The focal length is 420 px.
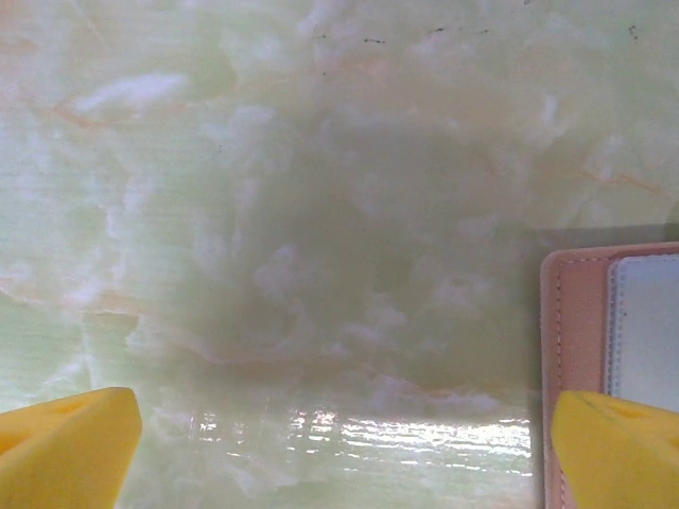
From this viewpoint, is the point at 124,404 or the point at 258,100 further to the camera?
the point at 258,100

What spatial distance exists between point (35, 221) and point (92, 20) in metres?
0.056

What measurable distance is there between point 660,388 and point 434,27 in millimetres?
116

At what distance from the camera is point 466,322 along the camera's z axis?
0.376ft

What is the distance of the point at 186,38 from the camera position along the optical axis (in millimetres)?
110

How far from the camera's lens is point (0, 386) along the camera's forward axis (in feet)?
0.387

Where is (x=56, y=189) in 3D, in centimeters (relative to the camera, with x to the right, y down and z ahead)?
(-7.8, -1.8, 11.3)

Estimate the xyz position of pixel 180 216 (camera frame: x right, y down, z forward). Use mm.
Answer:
(-43, -10, 113)

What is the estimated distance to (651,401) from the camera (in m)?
0.114

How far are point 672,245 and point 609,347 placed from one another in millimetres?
32

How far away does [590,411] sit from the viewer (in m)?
0.078

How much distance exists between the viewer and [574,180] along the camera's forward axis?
0.111m

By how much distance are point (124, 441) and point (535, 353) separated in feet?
0.342

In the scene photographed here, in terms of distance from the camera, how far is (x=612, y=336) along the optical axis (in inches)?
4.42

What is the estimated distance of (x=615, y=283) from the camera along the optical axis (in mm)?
110

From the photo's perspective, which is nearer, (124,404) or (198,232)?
(124,404)

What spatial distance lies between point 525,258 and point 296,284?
63mm

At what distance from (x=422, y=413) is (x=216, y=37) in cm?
11.7

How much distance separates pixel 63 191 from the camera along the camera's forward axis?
11.3 centimetres

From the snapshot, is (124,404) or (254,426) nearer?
(124,404)

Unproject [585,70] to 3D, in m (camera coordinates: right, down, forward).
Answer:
(0.065, -0.049, 0.109)
